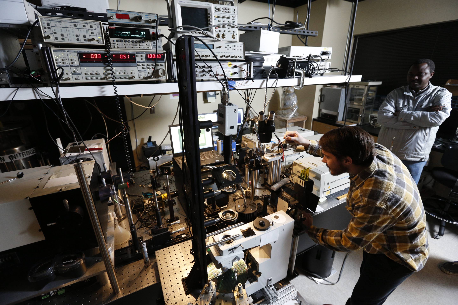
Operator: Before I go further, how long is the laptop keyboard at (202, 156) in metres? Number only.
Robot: 0.25
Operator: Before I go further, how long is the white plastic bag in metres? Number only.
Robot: 0.37
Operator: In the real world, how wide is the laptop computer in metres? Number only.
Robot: 0.35
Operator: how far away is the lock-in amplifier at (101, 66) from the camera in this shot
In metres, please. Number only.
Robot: 0.96
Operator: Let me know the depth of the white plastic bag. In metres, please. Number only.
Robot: 2.89
